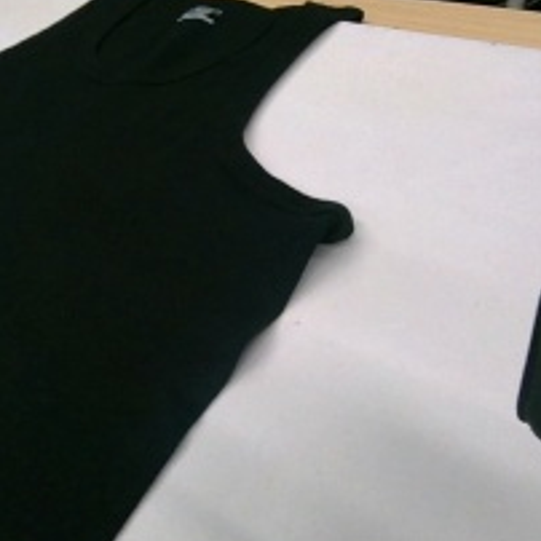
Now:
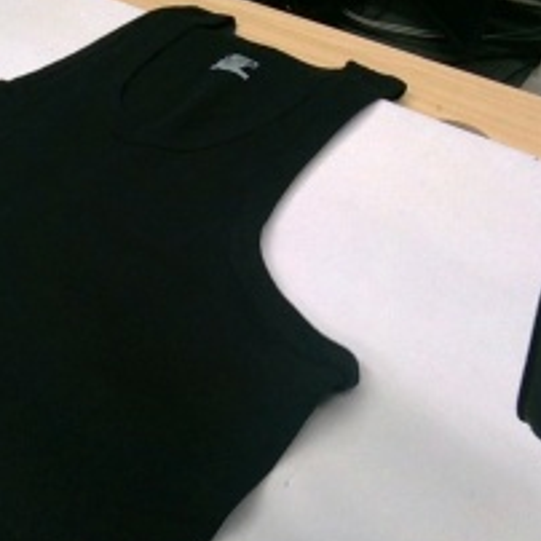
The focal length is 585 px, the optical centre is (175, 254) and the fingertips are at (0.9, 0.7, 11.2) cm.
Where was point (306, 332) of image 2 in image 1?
[296, 198]
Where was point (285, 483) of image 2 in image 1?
[296, 322]
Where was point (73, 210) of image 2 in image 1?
[62, 142]
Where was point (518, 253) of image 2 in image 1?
[489, 117]
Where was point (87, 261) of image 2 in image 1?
[80, 177]
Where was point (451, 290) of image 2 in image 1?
[430, 152]
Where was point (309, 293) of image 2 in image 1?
[295, 169]
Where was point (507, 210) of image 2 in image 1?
[473, 85]
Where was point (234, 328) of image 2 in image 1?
[227, 205]
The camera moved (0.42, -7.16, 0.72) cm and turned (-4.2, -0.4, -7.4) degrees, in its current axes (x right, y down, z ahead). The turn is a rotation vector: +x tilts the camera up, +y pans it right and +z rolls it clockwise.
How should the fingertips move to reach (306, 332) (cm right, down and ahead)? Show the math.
Same point in image 1: (296, 198)
Lens distortion: small
Corrected for the turn = (296, 198) rotated by (4.2, 0.4, 7.4) degrees = (310, 171)
Parallax in y = 171 − 332 = -161 px
Pixels from centre = 171 − 254 = -83 px
Depth = (focal length × move down − pixels from centre × move ahead) ÷ parallax = (585 × (-7.16) − (-83) × 0.72) ÷ (-161) = (-4188.6 − (-59.76)) ÷ (-161) = -4128.84 ÷ (-161) = 25.6 cm
Right of the camera = (x − centre x) × depth ÷ focal length = (306 − 175) × 25.6 ÷ 585 = 5.7 cm
Down from the camera = (y − centre y) × depth ÷ focal length = (332 − 254) × 25.6 ÷ 585 = 3.4 cm
From the fingertips = (right, down, depth) − fingertips = (5.7, 3.4, 25.6) − (0.9, 0.7, 11.2) = (4.8, 2.7, 14.4) cm
Is that point where the fingertips would close? no
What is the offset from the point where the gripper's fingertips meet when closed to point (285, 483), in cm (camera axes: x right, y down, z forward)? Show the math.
Same point in image 1: (296, 322)
Lens distortion: small
Corrected for the turn = (296, 322) rotated by (4.2, 0.4, 7.4) degrees = (292, 294)
Parallax in y = 294 − 483 = -189 px
Pixels from centre = 294 − 254 = 40 px
Depth = (focal length × move down − pixels from centre × move ahead) ÷ parallax = (585 × (-7.16) − 40 × 0.72) ÷ (-189) = (-4188.6 − 28.8) ÷ (-189) = -4217.4 ÷ (-189) = 22.3 cm
Right of the camera = (x − centre x) × depth ÷ focal length = (285 − 175) × 22.3 ÷ 585 = 4.2 cm
Down from the camera = (y − centre y) × depth ÷ focal length = (483 − 254) × 22.3 ÷ 585 = 8.7 cm
From the fingertips = (right, down, depth) − fingertips = (4.2, 8.7, 22.3) − (0.9, 0.7, 11.2) = (3.3, 8.0, 11.1) cm
Is that point where the fingertips would close? no
